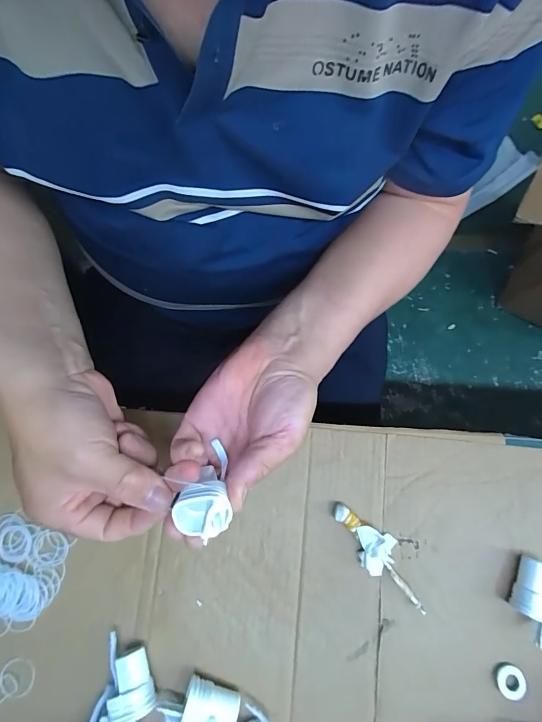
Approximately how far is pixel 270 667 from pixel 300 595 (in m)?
0.061

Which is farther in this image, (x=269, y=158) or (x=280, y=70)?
(x=269, y=158)

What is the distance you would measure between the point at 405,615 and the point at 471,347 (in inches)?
37.37

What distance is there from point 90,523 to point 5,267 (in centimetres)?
19.9

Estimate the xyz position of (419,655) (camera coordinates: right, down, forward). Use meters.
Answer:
(0.125, 0.249, 0.305)

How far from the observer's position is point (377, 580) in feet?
1.043

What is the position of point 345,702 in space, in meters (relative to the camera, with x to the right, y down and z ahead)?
(0.063, 0.287, 0.303)

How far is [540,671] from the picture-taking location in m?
0.300

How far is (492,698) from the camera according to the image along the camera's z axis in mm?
295

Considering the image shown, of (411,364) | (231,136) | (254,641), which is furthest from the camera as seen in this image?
(411,364)

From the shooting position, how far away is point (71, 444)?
22.2 cm

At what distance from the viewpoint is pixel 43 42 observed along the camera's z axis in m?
0.195

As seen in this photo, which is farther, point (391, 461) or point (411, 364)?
point (411, 364)

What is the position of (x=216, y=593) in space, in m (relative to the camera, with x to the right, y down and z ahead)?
(-0.048, 0.209, 0.324)

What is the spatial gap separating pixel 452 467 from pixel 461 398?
80.3 cm

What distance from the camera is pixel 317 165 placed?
27.2 cm

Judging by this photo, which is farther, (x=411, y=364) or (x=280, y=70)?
(x=411, y=364)

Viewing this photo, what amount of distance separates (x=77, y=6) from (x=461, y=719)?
54.5 centimetres

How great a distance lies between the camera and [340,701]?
304 millimetres

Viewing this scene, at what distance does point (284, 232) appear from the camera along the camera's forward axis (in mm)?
337

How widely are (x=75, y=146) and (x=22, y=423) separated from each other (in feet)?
0.627

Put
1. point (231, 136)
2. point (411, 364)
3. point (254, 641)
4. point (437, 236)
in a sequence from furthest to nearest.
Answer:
point (411, 364)
point (437, 236)
point (254, 641)
point (231, 136)

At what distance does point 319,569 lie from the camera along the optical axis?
12.86 inches
